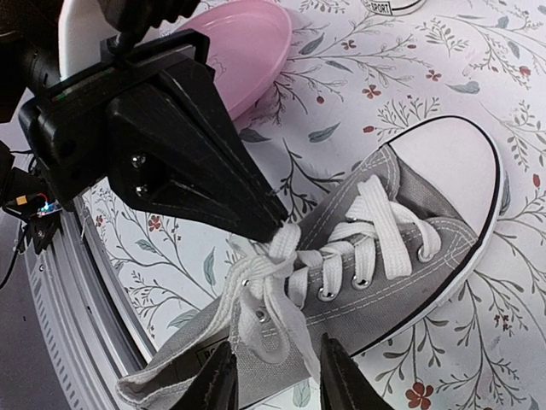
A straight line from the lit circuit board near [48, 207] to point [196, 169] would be 0.36 m long.
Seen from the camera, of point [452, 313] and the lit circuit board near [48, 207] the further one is the lit circuit board near [48, 207].
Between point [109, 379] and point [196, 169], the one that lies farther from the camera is point [109, 379].
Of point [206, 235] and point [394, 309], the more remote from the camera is point [206, 235].
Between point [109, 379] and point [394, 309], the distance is 0.26 m.
